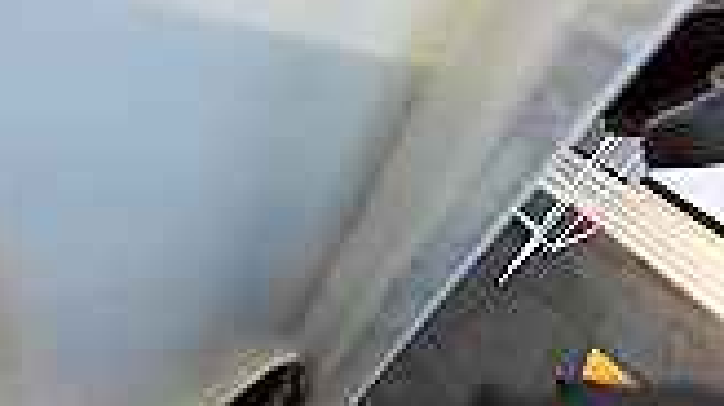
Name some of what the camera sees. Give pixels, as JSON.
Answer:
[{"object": "white wire stand", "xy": [545, 227]}]

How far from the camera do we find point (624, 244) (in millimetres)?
2291

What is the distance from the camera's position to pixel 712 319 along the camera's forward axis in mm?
2017

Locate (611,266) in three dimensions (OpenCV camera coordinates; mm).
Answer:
(1294, 334, 2068)

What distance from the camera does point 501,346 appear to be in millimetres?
1425

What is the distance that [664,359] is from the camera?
1.654m

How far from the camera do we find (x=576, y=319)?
1662 mm

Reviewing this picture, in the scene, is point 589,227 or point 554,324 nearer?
point 554,324

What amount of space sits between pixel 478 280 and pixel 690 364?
3.244 feet

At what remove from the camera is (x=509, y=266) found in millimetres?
1788

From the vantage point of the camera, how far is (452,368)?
1.290m

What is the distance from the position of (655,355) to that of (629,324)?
148mm

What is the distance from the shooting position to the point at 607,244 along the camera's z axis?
2.235 meters

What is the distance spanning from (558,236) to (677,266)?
2.643 feet

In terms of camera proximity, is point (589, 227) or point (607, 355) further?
point (589, 227)

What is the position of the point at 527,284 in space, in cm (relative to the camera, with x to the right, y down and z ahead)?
(72.3, 35.8, 173.5)

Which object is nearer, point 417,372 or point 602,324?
point 417,372

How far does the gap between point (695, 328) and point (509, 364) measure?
1.202 m
